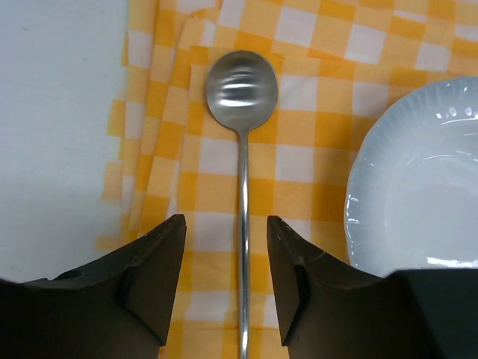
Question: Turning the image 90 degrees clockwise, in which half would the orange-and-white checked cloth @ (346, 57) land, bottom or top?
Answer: Bottom.

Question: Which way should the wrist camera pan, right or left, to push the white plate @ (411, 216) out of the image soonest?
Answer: Left.

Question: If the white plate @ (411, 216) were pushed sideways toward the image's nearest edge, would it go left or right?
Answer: Right.

